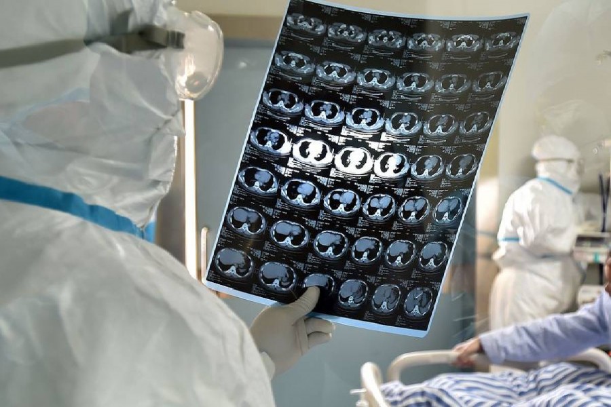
In camera coordinates, the second person in protective suit at [538, 239] has a depth of 4.61 m.
